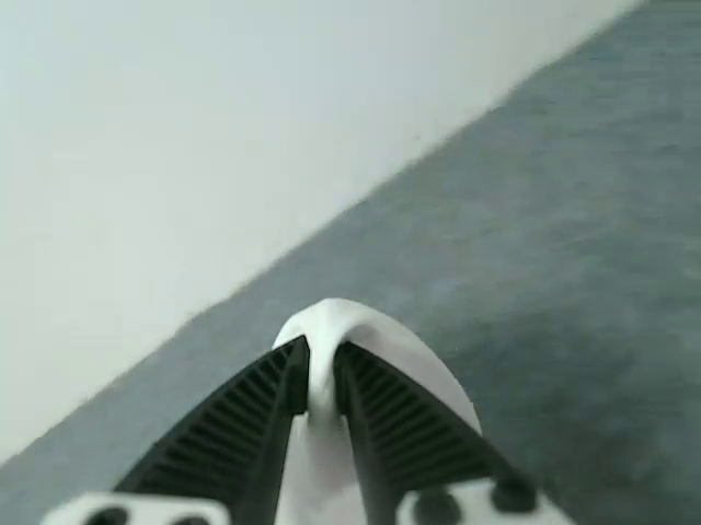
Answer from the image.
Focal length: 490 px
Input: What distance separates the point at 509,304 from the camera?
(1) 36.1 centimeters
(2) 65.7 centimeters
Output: 1
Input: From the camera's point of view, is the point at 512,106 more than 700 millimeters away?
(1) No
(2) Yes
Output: 1
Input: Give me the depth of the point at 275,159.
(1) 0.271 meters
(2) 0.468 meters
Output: 2
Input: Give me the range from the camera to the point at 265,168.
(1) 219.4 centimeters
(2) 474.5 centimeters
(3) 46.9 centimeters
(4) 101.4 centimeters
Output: 3
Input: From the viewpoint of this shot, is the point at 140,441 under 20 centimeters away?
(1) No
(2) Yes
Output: 1
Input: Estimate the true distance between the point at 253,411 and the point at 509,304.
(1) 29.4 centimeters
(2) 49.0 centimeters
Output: 1
